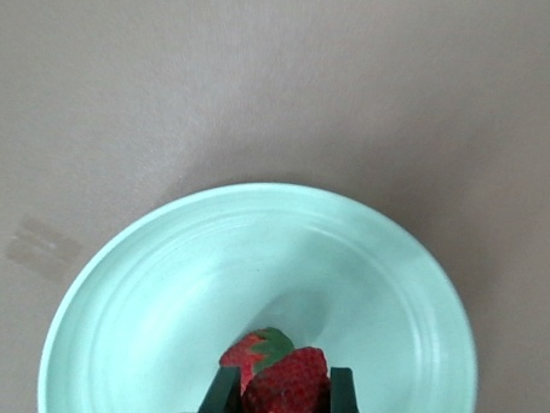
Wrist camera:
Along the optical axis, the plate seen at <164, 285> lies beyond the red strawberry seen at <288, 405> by 86 millimetres.
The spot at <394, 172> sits 229 millimetres from the camera.
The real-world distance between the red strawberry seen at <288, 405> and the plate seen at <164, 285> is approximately 106 millimetres.
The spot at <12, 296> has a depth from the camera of 231 millimetres.
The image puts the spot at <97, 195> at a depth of 227 millimetres.
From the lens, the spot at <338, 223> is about 215 millimetres away.
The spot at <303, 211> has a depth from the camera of 214 millimetres.
